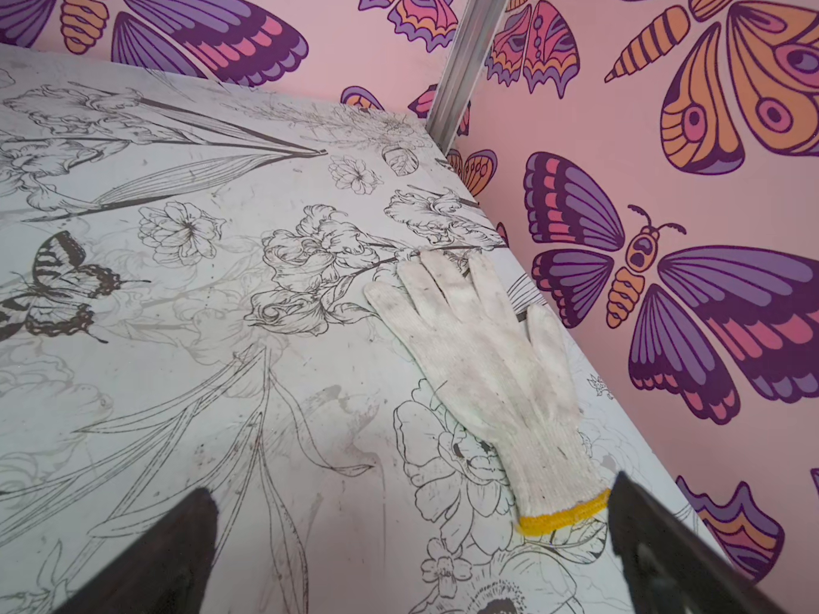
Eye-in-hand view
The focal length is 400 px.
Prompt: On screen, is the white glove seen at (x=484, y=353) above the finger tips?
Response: Yes.

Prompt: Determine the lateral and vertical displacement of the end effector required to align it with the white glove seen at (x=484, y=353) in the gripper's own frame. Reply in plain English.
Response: Move the gripper 2.0 inches to the right and 3.5 inches down.

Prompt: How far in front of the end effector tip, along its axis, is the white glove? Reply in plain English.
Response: 7.2 inches from the fingertips.

